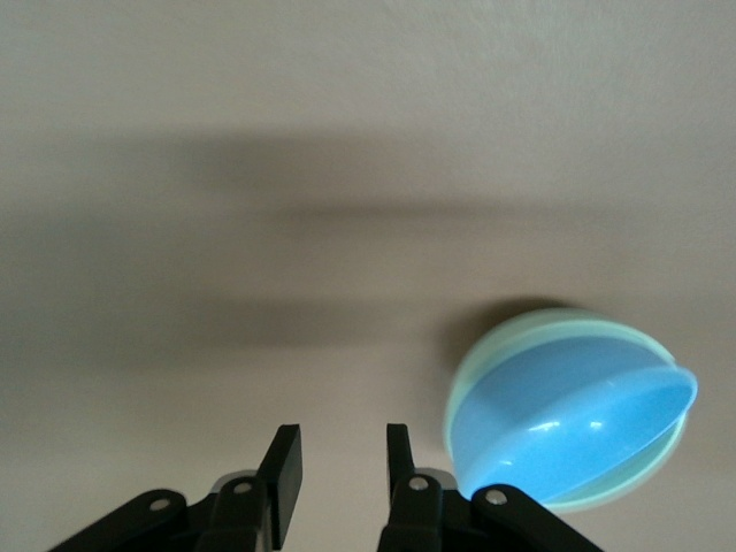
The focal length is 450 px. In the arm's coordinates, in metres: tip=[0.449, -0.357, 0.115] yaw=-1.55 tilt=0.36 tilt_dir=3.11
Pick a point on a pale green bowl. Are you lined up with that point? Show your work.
Pale green bowl: pixel (518, 337)
Where the gripper would land: (357, 295)
Offset right in the picture ≈ 0.089 m
Offset up in the picture ≈ -0.008 m
Picture right, in the arm's axes = (cos(yaw), sin(yaw)) = (cos(-1.55), sin(-1.55)) = (0.021, -1.000)
Picture up, in the arm's axes = (-sin(yaw), cos(yaw)) = (1.000, 0.021)
Move = offset right × picture right + offset up × picture up = 0.089 × (0.021, -1.000) + (-0.008) × (1.000, 0.021) = (-0.006, -0.089) m
Target = tip + move = (0.449, -0.357) + (-0.006, -0.089) = (0.443, -0.446) m
Distance to move = √((-0.006)² + (-0.089)²) = 0.089 m
Lined up (within 0.02 m)? 0.089 ≥ 0.02, so no
